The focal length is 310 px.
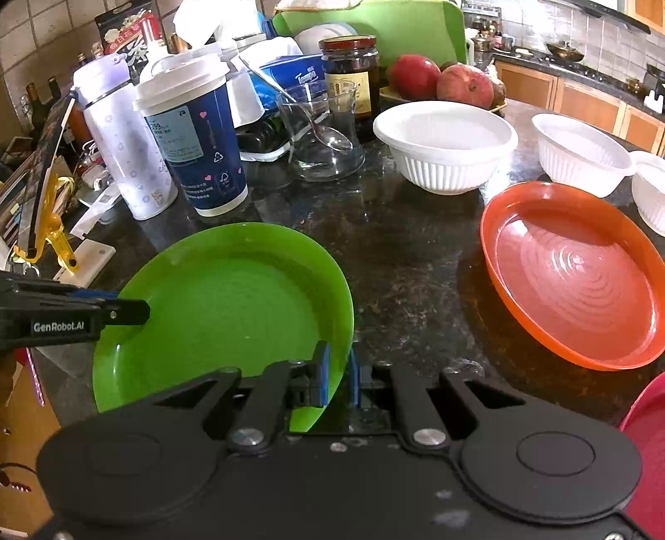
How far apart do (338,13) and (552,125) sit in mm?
476

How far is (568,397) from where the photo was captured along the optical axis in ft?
0.446

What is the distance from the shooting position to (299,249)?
21.7 centimetres

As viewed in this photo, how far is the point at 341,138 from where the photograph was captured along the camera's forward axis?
28.8 cm

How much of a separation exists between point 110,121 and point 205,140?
0.123 metres

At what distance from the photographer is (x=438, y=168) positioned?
0.758 feet

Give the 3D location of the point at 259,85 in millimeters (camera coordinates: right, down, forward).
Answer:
(-92, -211, 295)

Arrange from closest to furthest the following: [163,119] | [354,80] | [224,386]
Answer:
[224,386], [163,119], [354,80]

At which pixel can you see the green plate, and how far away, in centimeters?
(225, 308), 18.7 centimeters

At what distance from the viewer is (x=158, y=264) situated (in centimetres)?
21.6

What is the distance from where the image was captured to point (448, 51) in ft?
1.512

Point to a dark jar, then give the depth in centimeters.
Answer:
(351, 71), 29.3 centimeters

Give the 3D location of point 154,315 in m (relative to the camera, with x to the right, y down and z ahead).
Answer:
(-0.132, 0.030, 0.190)

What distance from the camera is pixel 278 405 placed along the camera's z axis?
0.222 ft

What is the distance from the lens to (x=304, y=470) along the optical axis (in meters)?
0.047

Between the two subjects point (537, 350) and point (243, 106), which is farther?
point (243, 106)

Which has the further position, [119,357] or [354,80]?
[354,80]

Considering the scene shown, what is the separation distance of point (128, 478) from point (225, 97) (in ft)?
0.874

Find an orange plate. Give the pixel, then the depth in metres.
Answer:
(574, 278), 0.188 metres

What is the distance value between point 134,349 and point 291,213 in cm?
17.5
